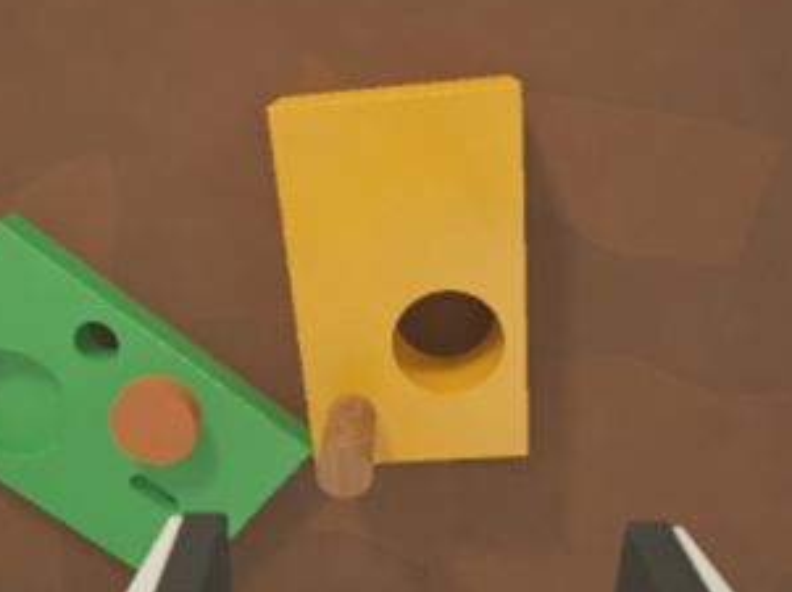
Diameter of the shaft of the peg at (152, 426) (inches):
1.2
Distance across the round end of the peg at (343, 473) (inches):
0.7
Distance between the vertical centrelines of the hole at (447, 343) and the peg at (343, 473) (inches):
1.6
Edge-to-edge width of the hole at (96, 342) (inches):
0.6
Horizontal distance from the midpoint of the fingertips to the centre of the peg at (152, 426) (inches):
4.1
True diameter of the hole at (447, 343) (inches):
1.4
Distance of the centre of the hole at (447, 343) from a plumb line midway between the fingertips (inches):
0.7
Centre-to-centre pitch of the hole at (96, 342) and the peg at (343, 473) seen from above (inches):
3.6
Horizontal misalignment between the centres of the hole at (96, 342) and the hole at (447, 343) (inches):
4.8
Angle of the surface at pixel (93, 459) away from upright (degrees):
90
